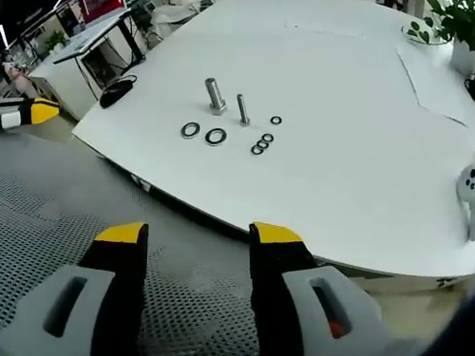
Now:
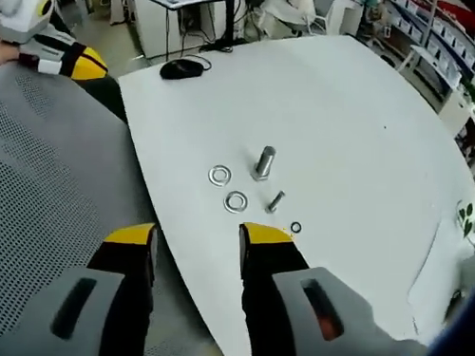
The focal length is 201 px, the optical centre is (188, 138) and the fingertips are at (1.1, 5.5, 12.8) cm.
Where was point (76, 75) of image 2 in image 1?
[35, 119]
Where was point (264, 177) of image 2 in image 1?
[223, 107]
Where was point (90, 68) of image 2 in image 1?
[45, 110]
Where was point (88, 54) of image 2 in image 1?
[39, 100]
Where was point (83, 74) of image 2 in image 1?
[40, 117]
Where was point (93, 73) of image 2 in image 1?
[49, 113]
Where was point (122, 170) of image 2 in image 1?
[108, 181]
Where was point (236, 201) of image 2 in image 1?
[215, 136]
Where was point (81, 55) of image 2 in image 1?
[33, 103]
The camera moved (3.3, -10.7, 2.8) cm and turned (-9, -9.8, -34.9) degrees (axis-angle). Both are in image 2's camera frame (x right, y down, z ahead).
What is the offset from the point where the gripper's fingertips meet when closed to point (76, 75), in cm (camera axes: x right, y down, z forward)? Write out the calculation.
In image 1: (35, 119)
Lens distortion: too large to triangulate
Depth by eye ≈ 24.0 cm
Right of the camera ≈ -15.7 cm
Down from the camera ≈ -8.8 cm
From the fingertips = (right, down, depth) − fingertips = (-15.7, -8.8, 24.0) − (1.1, 5.5, 12.8) = (-16.8, -14.3, 11.2) cm
Between the fingers? no
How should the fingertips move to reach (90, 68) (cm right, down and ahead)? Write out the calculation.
In image 1: (45, 110)
Lens distortion: too large to triangulate
Depth by eye ≈ 24.7 cm
Right of the camera ≈ -13.8 cm
Down from the camera ≈ -9.8 cm
From the fingertips = (right, down, depth) − fingertips = (-13.8, -9.8, 24.7) − (1.1, 5.5, 12.8) = (-14.9, -15.3, 11.9) cm
Between the fingers? no
